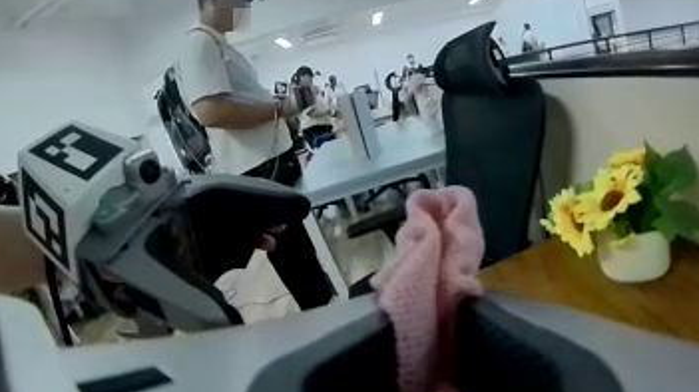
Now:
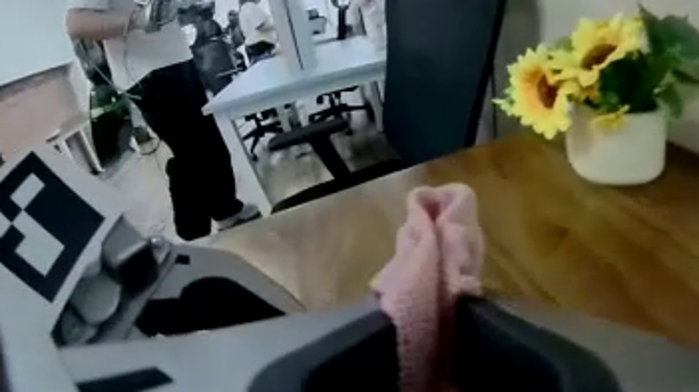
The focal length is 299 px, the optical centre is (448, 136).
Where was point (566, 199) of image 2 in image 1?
[595, 296]
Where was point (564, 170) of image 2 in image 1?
[594, 271]
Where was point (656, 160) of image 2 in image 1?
[663, 262]
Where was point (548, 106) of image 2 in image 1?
[578, 232]
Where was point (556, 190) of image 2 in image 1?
[588, 289]
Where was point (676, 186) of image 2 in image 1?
[678, 281]
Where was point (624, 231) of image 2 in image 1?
[634, 320]
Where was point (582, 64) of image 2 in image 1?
[600, 206]
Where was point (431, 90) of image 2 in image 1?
[488, 189]
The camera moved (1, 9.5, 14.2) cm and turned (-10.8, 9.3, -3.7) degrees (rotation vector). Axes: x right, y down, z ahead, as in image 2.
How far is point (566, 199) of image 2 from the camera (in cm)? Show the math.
Same point in image 1: (595, 296)
Lens distortion: too large to triangulate
Estimated depth ≈ 28.6 cm
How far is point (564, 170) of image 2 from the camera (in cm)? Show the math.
Same point in image 1: (594, 271)
Lens distortion: too large to triangulate
Estimated depth ≈ 33.2 cm
